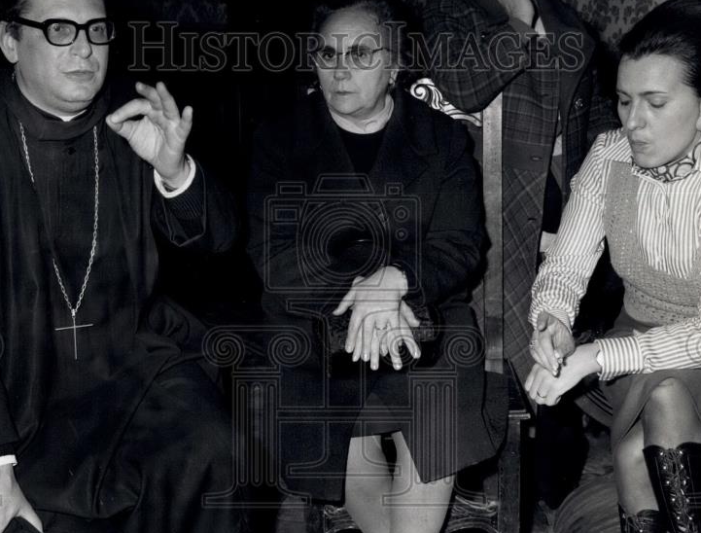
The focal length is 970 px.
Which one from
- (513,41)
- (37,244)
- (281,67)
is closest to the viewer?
(37,244)

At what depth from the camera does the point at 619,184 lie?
1817 mm

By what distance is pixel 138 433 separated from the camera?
5.54 feet

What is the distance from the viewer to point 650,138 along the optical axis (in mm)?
1716

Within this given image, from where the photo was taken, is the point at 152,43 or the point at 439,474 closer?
the point at 439,474

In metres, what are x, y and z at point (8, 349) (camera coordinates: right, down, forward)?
(-0.59, 0.14, 1.67)

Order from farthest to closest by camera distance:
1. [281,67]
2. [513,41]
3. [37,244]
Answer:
1. [281,67]
2. [513,41]
3. [37,244]

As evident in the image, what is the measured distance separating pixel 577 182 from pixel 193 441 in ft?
2.84

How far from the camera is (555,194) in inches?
87.7

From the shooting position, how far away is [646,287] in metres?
1.84

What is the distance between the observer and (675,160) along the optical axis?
1.75 m

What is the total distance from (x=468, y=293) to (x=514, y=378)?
0.20 meters

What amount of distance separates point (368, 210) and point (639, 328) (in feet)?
1.85

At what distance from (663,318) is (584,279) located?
159 millimetres

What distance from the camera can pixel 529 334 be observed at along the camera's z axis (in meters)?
2.19

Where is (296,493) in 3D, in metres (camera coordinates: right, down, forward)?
(-0.10, 0.43, 1.86)

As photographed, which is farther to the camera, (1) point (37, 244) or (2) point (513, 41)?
(2) point (513, 41)

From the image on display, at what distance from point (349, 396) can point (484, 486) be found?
0.66 meters

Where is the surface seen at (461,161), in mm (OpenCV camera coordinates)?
(220, -208, 1925)

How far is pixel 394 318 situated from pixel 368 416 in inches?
7.9

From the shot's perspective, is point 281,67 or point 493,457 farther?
point 281,67

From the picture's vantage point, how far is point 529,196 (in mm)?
2149

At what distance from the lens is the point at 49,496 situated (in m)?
1.60
